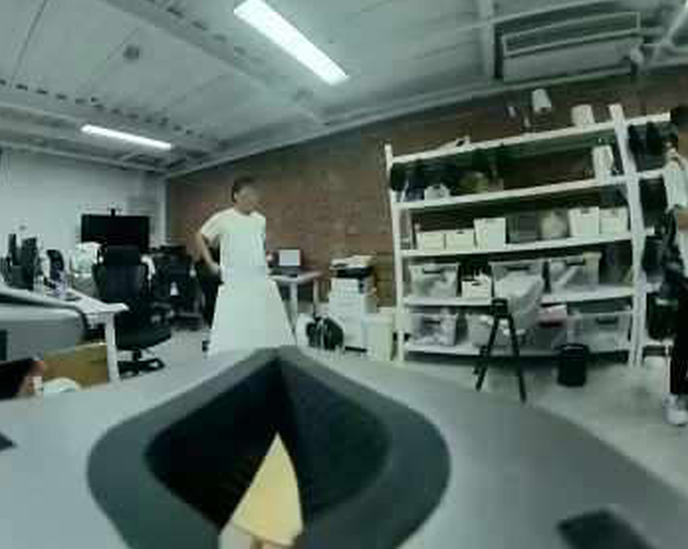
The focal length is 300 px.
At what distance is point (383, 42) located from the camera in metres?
2.275

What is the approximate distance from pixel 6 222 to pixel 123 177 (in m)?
2.166

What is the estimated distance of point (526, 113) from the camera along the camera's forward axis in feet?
8.706

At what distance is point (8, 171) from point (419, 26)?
5746 millimetres

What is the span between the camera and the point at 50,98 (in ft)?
6.327

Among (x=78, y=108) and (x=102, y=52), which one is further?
(x=78, y=108)

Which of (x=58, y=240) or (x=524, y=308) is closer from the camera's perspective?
(x=524, y=308)

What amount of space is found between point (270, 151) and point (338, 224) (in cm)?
158.2

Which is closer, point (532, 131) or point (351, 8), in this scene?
point (351, 8)

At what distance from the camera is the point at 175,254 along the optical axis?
3.544 meters

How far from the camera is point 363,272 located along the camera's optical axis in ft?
10.686

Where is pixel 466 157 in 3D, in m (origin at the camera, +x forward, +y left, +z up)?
(2.578, -1.158, 1.007)

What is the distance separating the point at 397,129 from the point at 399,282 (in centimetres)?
181.7

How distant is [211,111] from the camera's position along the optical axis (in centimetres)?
325.5

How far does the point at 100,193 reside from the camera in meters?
3.889

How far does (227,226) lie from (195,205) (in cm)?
321.7

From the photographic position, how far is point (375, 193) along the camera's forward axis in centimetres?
348.7

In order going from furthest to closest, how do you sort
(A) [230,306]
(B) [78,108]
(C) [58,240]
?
1. (C) [58,240]
2. (B) [78,108]
3. (A) [230,306]

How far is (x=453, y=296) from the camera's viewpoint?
8.843 feet

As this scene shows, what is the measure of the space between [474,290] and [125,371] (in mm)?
3047

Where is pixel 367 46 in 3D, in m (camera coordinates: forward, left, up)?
(2.315, -0.321, 2.093)

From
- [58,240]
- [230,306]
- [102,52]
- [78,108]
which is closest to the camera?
[230,306]

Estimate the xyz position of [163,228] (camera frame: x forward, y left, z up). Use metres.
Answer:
(5.101, 3.494, 0.770)
